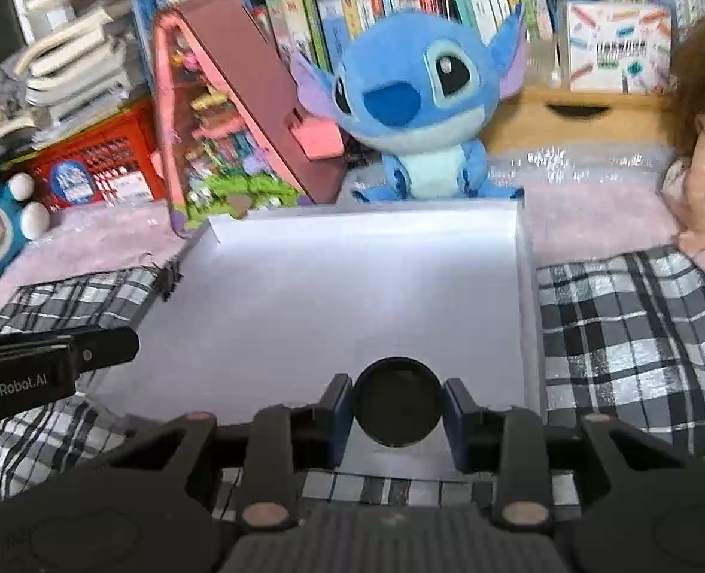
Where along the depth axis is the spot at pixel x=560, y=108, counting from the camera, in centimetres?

around 39.7 centimetres

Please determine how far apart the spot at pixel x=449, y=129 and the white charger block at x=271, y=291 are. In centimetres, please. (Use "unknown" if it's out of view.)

unknown

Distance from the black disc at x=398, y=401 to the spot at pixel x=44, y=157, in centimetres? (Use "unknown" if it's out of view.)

around 66.4 centimetres

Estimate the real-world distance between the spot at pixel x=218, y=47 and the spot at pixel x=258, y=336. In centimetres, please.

around 24.7 centimetres

